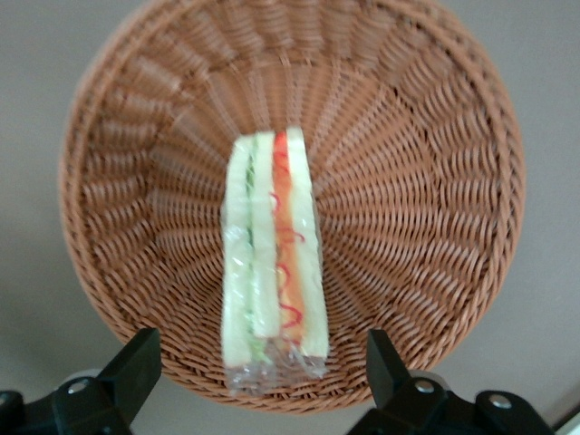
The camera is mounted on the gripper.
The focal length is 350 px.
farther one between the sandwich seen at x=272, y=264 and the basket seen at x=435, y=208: The basket
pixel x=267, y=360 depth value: 0.156 m
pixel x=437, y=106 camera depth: 0.228 m
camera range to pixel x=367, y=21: 0.207 m
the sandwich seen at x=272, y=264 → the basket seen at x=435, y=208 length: 0.148 m
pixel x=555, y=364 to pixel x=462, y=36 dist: 0.283 m
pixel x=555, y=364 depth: 0.302 m
